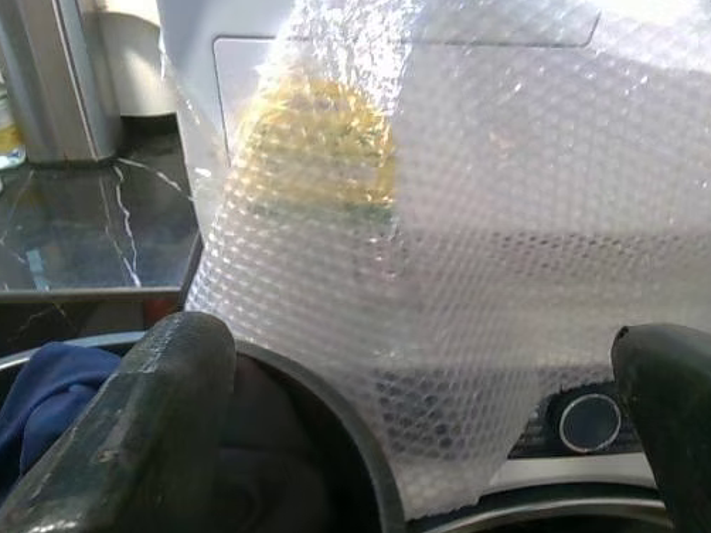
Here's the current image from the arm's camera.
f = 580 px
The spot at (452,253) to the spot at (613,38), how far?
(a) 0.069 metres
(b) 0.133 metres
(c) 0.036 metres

(b)

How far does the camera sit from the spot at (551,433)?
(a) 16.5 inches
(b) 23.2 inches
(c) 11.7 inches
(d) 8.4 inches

(a)

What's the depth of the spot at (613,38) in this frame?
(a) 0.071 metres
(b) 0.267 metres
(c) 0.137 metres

(b)

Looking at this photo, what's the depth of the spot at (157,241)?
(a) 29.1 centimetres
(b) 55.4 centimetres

(b)

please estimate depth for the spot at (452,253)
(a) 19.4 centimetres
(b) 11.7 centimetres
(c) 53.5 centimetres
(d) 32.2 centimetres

(d)

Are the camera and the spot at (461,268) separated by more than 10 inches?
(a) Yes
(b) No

(a)

